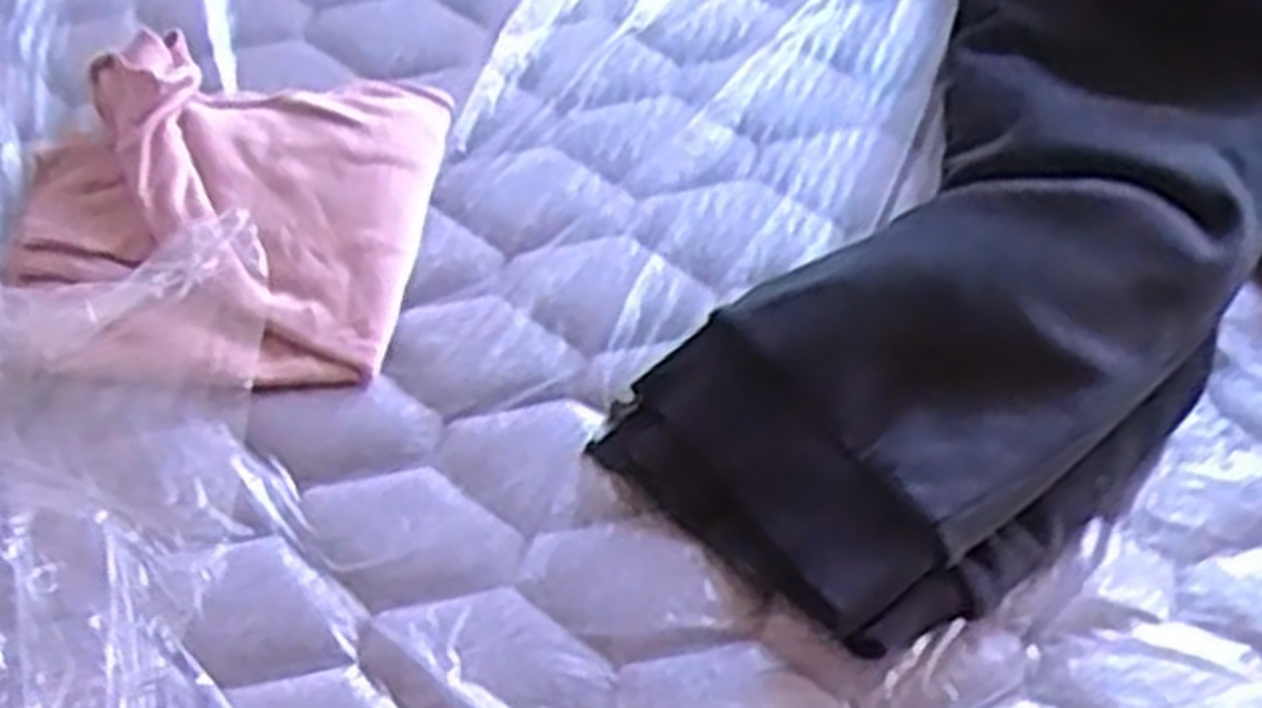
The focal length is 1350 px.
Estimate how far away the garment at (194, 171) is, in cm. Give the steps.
Opposite edges: (25, 187), (412, 275)
Physical size ≈ 25.7 cm
Apparent size = √((412 − 25)² + (275 − 187)²) = 397 px
Depth = focal length × physical size / apparent size = 1350 × 25.7 / 397 = 87.4 cm
